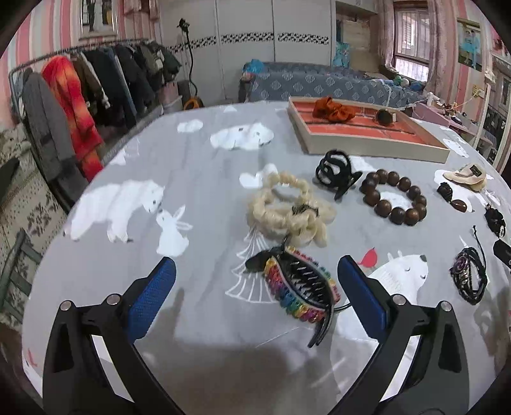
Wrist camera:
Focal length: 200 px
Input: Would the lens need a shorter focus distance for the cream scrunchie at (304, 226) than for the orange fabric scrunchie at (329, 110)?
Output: Yes.
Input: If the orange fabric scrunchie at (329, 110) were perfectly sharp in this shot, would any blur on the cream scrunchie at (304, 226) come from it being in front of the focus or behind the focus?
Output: In front of the focus.
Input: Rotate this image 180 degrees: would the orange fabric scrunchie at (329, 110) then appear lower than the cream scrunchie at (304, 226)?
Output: Yes.
